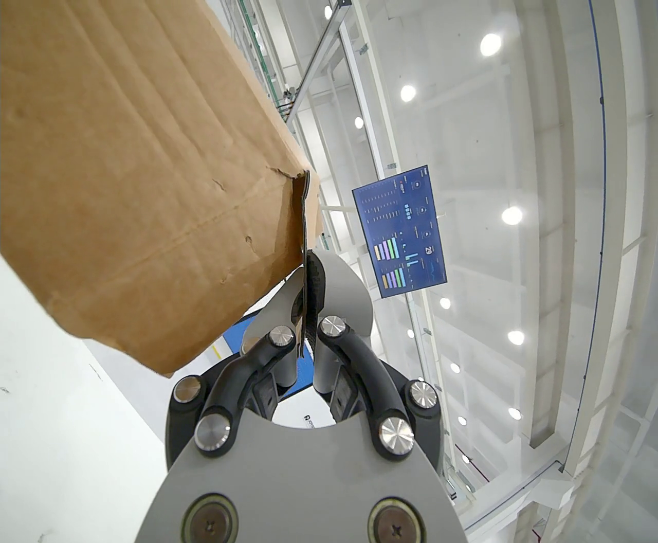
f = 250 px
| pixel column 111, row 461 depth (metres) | 0.33 |
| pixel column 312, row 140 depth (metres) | 4.64 |
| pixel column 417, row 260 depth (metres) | 2.49 |
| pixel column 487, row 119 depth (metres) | 2.73 |
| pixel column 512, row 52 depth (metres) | 2.17 |
